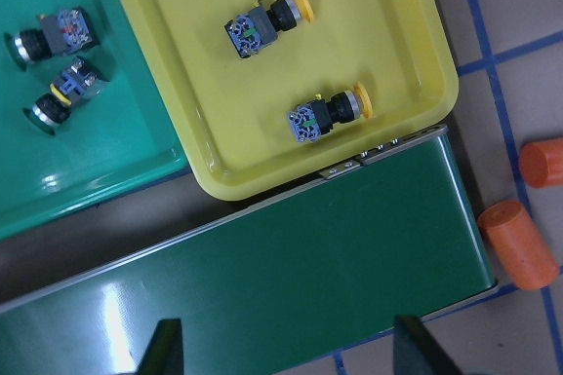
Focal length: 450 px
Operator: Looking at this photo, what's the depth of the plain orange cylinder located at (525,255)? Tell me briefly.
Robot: Looks like 44.2 centimetres.
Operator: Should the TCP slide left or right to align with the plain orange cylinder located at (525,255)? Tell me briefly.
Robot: Right!
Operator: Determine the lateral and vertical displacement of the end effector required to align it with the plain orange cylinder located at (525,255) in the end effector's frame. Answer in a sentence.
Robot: Go 25.5 centimetres to the right and 4.9 centimetres down.
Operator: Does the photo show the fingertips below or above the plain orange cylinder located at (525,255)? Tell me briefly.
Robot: The fingertips appear below the plain orange cylinder located at (525,255) in the photo.
